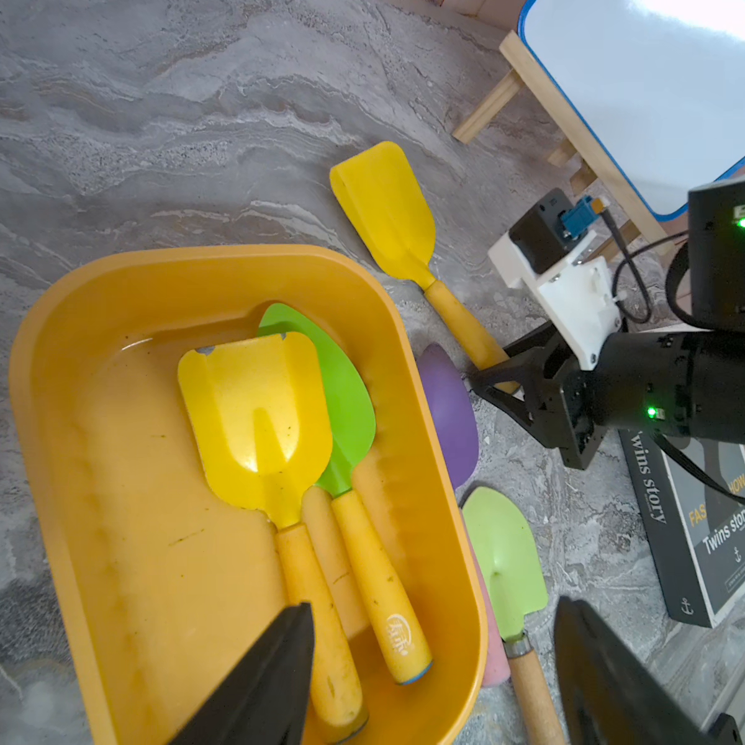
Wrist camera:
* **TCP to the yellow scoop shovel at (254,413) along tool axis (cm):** 13
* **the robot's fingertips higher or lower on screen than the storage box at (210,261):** lower
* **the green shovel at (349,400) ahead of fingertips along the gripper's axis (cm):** 16
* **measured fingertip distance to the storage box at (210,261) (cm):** 17
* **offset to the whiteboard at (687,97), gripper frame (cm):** right 20, up 13 and forward 32
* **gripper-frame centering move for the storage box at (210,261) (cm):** left 10 and up 5
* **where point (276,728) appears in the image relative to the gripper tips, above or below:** below
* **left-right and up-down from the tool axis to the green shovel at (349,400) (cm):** left 5 and down 4
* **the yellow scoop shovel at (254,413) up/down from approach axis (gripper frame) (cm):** down 3
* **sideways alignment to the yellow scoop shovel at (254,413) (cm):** left 10
